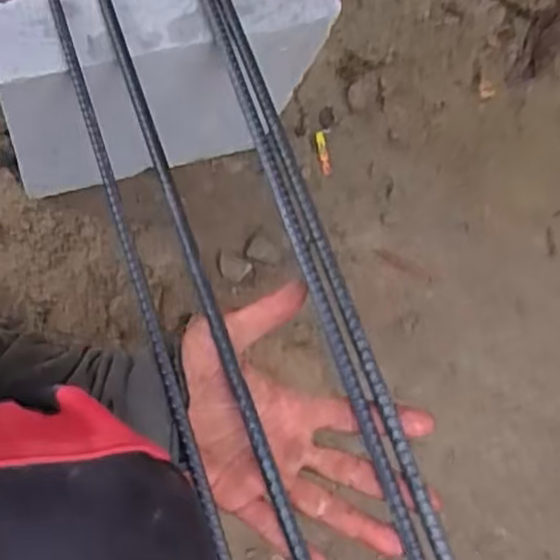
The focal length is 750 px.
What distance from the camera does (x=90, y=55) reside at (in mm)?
531

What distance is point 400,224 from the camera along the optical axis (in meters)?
0.760

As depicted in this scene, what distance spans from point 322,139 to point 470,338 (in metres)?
0.240

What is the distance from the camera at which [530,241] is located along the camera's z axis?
2.559ft

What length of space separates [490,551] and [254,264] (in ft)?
1.037

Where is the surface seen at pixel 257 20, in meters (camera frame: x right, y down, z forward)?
(-0.020, -0.194, 0.564)

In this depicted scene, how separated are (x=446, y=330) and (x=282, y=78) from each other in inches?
11.11

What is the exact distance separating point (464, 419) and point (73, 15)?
482 millimetres

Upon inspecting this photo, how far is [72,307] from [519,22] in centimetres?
58.9

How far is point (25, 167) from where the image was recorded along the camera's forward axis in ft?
2.111

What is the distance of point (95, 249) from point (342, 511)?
368mm

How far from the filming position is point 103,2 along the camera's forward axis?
535 millimetres

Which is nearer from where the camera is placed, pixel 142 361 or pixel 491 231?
pixel 142 361

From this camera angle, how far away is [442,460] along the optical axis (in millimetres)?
695

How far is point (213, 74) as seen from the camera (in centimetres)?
58.5

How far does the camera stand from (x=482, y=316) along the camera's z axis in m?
0.745

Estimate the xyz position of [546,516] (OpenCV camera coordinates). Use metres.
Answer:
(0.220, 0.201, 0.688)

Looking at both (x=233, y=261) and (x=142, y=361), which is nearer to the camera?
(x=142, y=361)

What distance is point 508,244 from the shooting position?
77.2 cm

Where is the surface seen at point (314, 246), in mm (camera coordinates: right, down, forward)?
(20, -22, 493)
